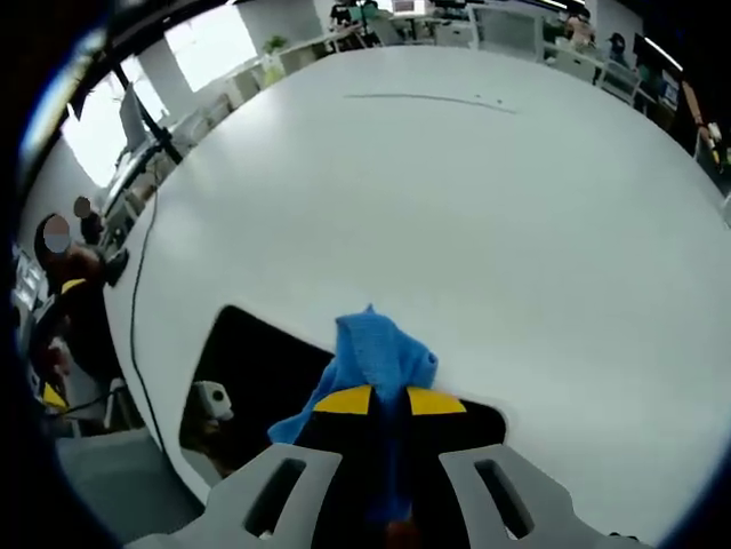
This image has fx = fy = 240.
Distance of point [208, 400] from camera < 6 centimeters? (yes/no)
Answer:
No.
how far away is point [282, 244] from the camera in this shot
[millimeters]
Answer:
About 196 millimeters.
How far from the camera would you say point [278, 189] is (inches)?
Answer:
About 9.2 inches.
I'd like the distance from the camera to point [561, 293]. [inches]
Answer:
About 5.3 inches.
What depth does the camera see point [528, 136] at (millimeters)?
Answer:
About 216 millimeters.
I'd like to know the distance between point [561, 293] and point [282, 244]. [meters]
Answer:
About 0.224 meters.
